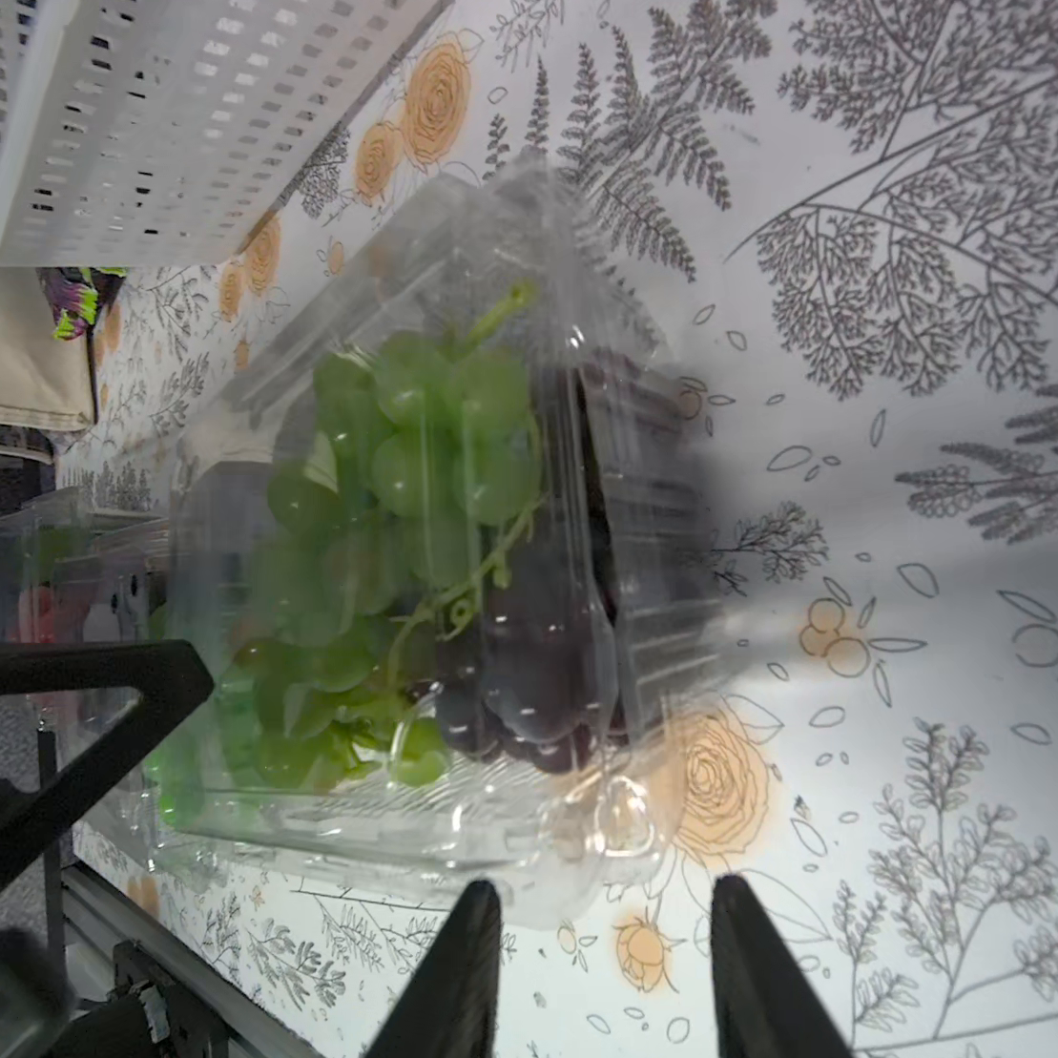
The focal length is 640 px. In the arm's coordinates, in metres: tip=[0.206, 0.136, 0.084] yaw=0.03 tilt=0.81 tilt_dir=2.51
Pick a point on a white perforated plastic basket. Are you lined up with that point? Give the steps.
White perforated plastic basket: pixel (138, 96)
Going straight down, the gripper lands at: (805, 776)
Offset right in the picture ≈ -0.197 m
Offset up in the picture ≈ 0.191 m
Picture right, in the arm's axes = (cos(yaw), sin(yaw)) = (cos(0.03), sin(0.03)) = (1.000, 0.030)
Picture up, in the arm's axes = (-sin(yaw), cos(yaw)) = (-0.030, 1.000)
Move = offset right × picture right + offset up × picture up = -0.197 × (1.000, 0.030) + 0.191 × (-0.030, 1.000) = (-0.203, 0.185) m
Goal = tip + move = (0.206, 0.136) + (-0.203, 0.185) = (0.003, 0.321) m
Length of the move = √((-0.203)² + 0.185²) = 0.275 m
Lined up (within 0.02 m)? 0.275 ≥ 0.02, so no
